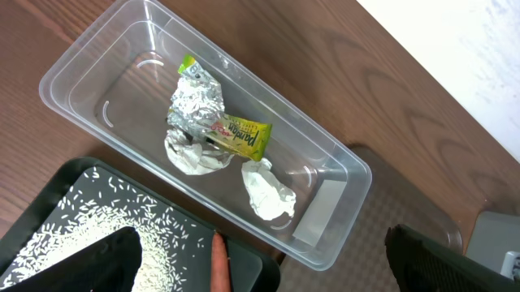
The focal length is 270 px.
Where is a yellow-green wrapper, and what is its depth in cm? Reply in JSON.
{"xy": [240, 135], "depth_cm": 32.1}
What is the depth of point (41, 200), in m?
0.27
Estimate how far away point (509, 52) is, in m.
0.39
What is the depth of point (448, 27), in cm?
41.1
